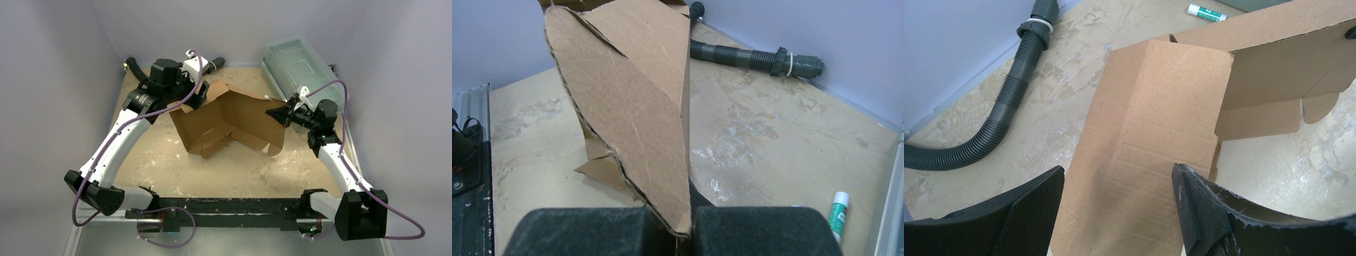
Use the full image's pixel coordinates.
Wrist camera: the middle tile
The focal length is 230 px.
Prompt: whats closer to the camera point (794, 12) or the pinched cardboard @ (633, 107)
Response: The pinched cardboard @ (633, 107).

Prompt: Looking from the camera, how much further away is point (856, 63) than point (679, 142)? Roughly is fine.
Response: About 0.39 m.

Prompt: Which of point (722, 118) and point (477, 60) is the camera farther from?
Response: Point (477, 60).

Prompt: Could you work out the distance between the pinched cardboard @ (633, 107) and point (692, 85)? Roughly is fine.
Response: About 0.53 m.

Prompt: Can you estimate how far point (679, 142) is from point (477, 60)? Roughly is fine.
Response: About 0.81 m.

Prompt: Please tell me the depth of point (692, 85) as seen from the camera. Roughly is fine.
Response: About 0.59 m.

